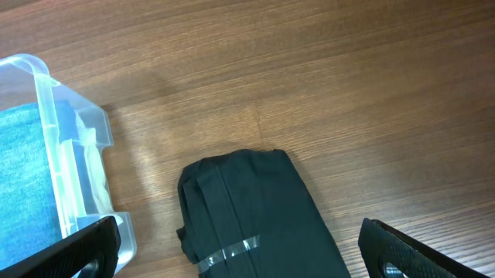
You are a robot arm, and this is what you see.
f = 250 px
> how far do I still have to push forward to be even with the dark garment located at (244,196)
1. 11.7 centimetres
2. 18.5 centimetres
2
